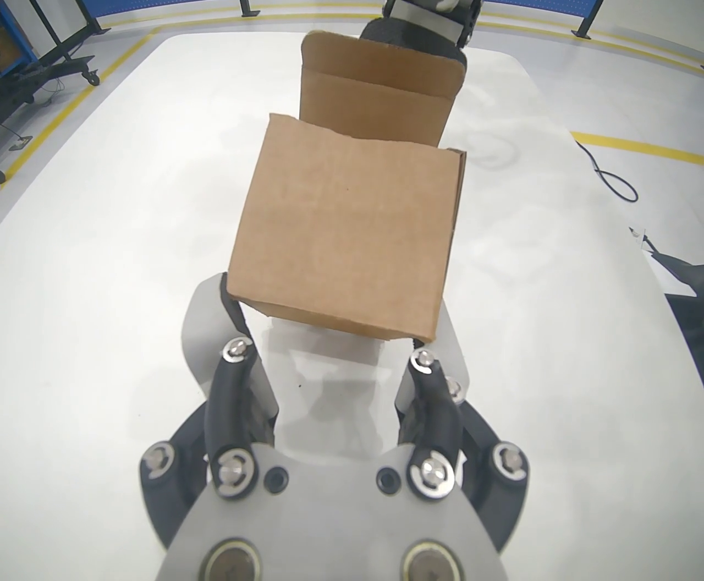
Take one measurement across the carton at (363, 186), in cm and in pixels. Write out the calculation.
True size ≈ 7.9 cm
Opposite edges: (256, 165), (457, 206)
Apparent size = √((457 − 256)² + (206 − 165)²) = 205 px
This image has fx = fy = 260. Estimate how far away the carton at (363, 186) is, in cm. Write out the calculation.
Depth = focal length × true size / apparent size = 260 × 7.9 / 205 = 10.0 cm
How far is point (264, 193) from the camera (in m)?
0.10
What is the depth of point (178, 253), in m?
0.20
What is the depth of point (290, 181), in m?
0.10
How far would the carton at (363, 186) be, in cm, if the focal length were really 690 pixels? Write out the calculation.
Depth = focal length × true size / apparent size = 690 × 7.9 / 205 = 26.6 cm
